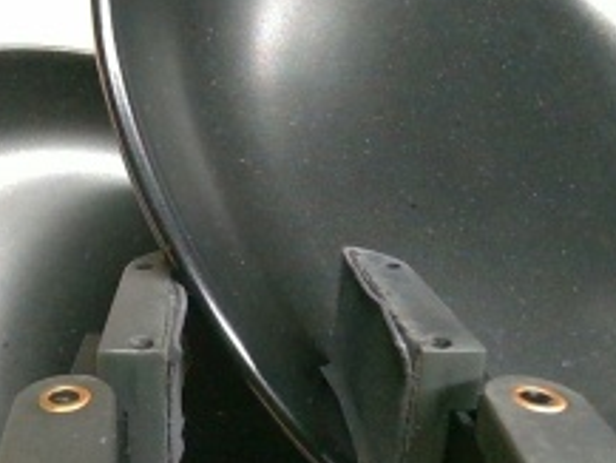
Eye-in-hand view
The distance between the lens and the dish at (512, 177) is 17.8 cm.
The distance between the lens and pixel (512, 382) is 7.3 cm.
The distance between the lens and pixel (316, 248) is 12.6 cm.
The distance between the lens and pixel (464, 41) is 18.5 cm.
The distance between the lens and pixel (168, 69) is 10.9 cm.
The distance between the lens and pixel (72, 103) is 19.9 cm.
